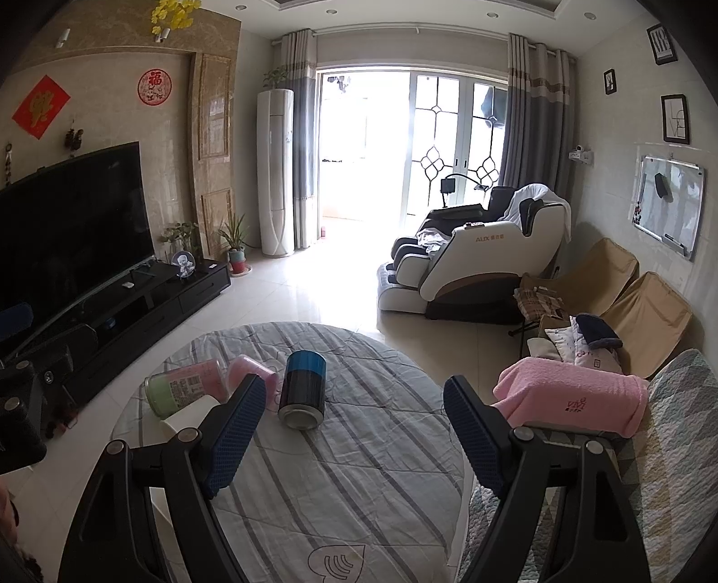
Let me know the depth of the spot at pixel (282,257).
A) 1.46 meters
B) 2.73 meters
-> B
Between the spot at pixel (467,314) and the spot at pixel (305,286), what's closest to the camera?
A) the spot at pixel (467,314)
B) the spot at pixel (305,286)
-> A
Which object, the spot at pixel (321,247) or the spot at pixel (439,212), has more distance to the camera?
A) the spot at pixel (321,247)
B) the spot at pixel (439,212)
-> A
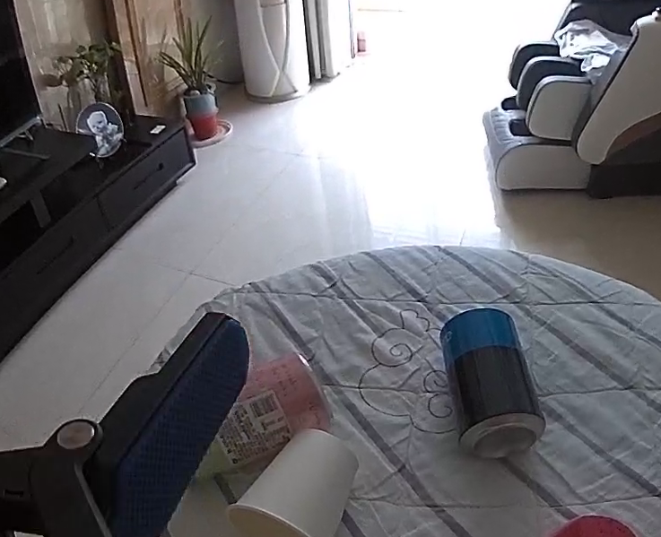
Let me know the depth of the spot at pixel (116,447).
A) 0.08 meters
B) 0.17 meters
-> A
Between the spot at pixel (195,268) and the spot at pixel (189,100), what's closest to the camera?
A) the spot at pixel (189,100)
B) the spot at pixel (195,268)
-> B
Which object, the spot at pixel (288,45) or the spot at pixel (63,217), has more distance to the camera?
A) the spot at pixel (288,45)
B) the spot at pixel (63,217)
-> A
